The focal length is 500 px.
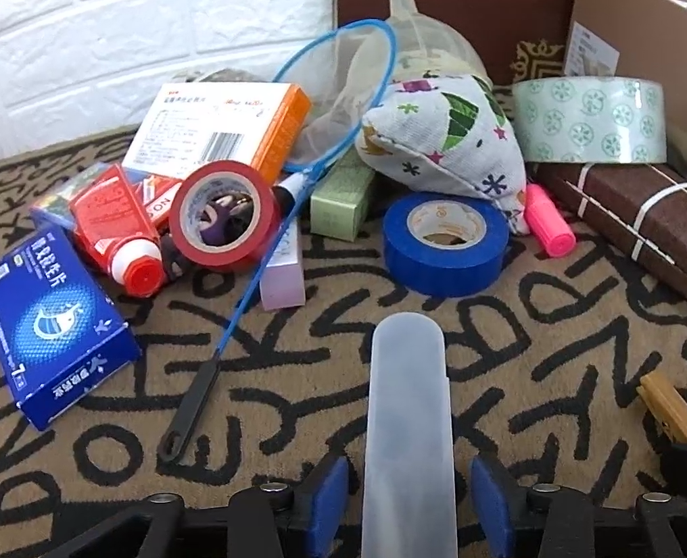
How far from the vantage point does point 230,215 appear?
0.224 meters

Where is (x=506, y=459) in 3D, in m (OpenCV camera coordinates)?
(0.055, 0.061, 0.159)

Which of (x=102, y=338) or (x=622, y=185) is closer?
(x=102, y=338)

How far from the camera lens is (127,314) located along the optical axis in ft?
0.723

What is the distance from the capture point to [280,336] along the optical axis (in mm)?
206

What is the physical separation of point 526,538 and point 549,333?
0.421ft

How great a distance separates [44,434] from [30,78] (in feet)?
1.205

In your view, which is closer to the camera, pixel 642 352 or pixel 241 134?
pixel 642 352

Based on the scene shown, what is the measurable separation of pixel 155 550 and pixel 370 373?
11.1 cm

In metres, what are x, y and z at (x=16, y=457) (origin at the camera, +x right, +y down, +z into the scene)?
(-0.136, 0.065, 0.165)

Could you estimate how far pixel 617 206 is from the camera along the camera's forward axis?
0.225 metres

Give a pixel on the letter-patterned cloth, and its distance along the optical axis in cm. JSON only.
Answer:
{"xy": [560, 321], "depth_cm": 20.3}

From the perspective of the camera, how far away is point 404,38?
0.895 feet

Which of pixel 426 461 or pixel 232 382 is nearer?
pixel 426 461

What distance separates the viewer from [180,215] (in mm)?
214

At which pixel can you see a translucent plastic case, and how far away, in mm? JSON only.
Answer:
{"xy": [410, 429], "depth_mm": 145}

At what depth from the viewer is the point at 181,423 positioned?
0.172 m

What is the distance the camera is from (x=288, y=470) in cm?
16.1

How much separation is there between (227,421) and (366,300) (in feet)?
0.264
